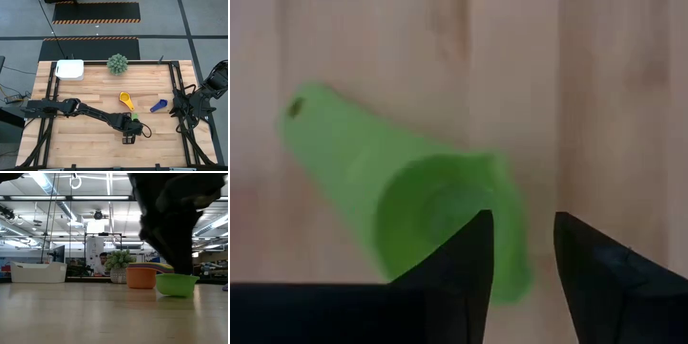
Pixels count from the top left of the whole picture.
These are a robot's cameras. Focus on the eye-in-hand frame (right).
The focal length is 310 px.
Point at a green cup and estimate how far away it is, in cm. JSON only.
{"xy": [424, 210], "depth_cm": 14.1}
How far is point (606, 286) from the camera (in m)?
0.068
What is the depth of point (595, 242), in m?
0.080
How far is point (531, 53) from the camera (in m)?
0.147
